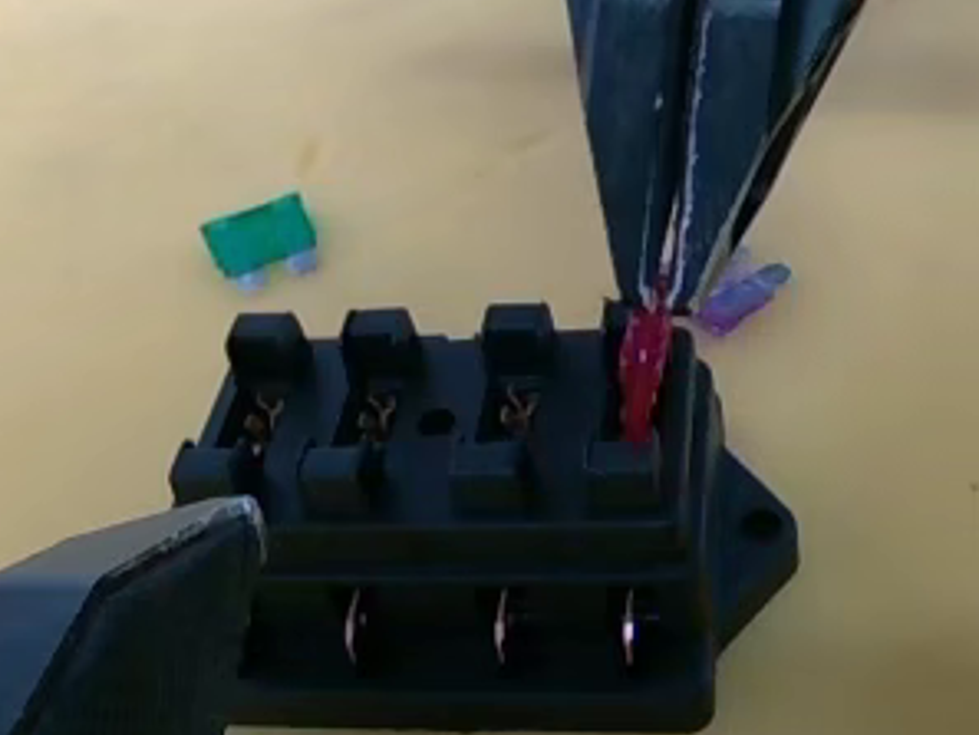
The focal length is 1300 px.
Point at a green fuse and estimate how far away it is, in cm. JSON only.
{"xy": [258, 242], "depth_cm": 22.4}
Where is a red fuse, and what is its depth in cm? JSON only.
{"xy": [644, 360], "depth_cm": 14.4}
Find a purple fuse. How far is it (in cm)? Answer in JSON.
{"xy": [746, 298], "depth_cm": 20.0}
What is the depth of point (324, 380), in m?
0.164
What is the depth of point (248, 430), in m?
0.161
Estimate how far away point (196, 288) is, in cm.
22.1
